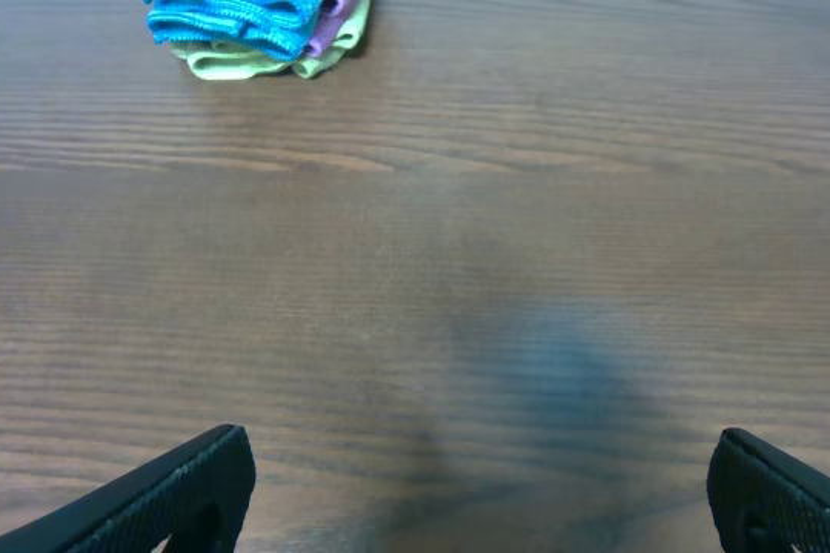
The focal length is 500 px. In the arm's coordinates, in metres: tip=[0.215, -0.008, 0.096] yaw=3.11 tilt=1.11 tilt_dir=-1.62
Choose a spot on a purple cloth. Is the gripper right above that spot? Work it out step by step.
Purple cloth: pixel (325, 37)
Going straight down, the gripper lands at: (464, 551)
Gap right in the picture ≈ -0.104 m
Gap up in the picture ≈ 0.315 m
Picture right, in the arm's axes = (cos(yaw), sin(yaw)) = (cos(3.11), sin(3.11)) = (-1.000, 0.032)
Picture up, in the arm's axes = (-sin(yaw), cos(yaw)) = (-0.032, -1.000)
Move = gap right × picture right + gap up × picture up = -0.104 × (-1.000, 0.032) + 0.315 × (-0.032, -1.000) = (0.094, -0.318) m
Target = tip + move = (0.215, -0.008) + (0.094, -0.318) = (0.309, -0.326) m
Length of the move = √(0.094² + (-0.318)²) = 0.332 m
Lined up (within 0.02 m)? 0.332 ≥ 0.02, so no
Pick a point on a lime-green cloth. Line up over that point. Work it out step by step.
Lime-green cloth: pixel (222, 60)
Going straight down, the gripper lands at: (464, 551)
Gap right in the picture ≈ -0.173 m
Gap up in the picture ≈ 0.298 m
Picture right, in the arm's axes = (cos(yaw), sin(yaw)) = (cos(3.11), sin(3.11)) = (-1.000, 0.032)
Picture up, in the arm's axes = (-sin(yaw), cos(yaw)) = (-0.032, -1.000)
Move = gap right × picture right + gap up × picture up = -0.173 × (-1.000, 0.032) + 0.298 × (-0.032, -1.000) = (0.163, -0.304) m
Target = tip + move = (0.215, -0.008) + (0.163, -0.304) = (0.378, -0.312) m
Length of the move = √(0.163² + (-0.304)²) = 0.345 m
Lined up to begin with (within 0.02 m)? 0.345 ≥ 0.02, so no
